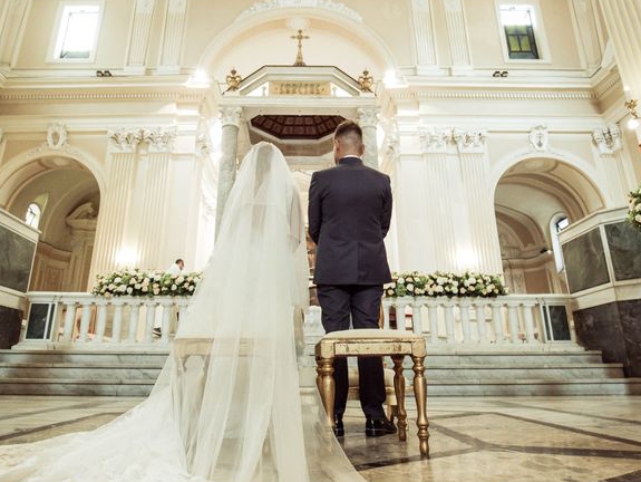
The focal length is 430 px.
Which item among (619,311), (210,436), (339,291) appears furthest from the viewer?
(619,311)

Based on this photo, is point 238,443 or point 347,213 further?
point 347,213

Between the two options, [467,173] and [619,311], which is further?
[467,173]

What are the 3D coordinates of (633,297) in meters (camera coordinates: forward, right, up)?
(6.08, 4.40, -0.79)

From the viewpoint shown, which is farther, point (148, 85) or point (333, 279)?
point (148, 85)

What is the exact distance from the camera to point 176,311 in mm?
7370

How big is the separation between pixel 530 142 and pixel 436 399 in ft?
31.7

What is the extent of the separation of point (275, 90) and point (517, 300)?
635 cm

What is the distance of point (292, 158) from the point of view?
982cm

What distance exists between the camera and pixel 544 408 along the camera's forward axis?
4.11 meters

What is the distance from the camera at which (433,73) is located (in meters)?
12.8

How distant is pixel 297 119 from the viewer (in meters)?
9.87

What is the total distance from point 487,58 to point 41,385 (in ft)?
45.4

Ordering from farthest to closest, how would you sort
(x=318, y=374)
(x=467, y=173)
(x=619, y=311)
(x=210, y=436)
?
(x=467, y=173) > (x=619, y=311) > (x=318, y=374) > (x=210, y=436)

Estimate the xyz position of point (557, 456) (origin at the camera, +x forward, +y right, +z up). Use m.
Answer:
(2.14, 1.18, -1.07)

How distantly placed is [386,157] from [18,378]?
10658mm

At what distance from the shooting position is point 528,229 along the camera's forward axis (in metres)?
18.9

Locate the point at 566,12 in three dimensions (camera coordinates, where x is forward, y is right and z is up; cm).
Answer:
(1375, 783, 725)

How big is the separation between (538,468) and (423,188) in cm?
1032

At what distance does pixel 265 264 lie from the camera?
2001 mm

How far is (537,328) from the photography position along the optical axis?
784 centimetres

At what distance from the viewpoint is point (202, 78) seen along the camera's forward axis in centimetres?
1262

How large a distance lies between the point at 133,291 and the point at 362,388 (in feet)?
18.6
